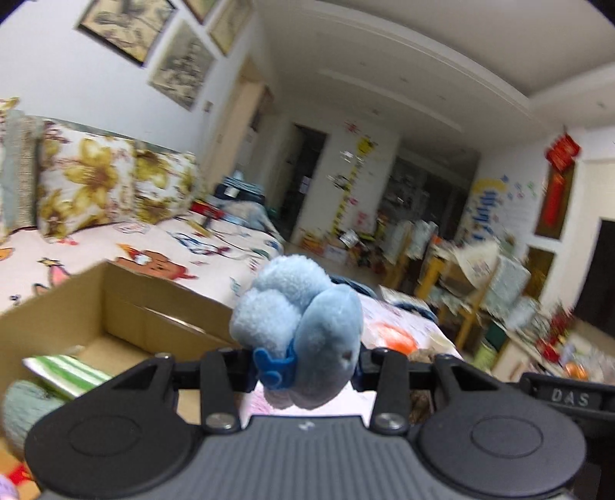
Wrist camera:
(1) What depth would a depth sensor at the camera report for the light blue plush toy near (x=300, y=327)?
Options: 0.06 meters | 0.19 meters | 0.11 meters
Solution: 0.11 meters
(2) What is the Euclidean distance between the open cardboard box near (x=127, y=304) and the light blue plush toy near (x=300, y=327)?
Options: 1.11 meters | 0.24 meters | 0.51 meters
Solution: 0.24 meters
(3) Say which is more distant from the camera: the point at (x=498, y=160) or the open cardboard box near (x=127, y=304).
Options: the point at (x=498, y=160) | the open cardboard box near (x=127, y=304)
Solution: the point at (x=498, y=160)
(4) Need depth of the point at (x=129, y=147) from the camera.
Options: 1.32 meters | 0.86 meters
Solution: 0.86 meters
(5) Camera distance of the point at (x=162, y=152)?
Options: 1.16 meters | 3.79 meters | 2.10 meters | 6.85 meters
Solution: 1.16 meters
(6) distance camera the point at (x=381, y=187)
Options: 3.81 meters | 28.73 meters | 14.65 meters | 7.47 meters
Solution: 3.81 meters
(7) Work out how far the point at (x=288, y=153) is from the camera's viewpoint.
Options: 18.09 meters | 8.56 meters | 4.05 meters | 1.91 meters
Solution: 4.05 meters
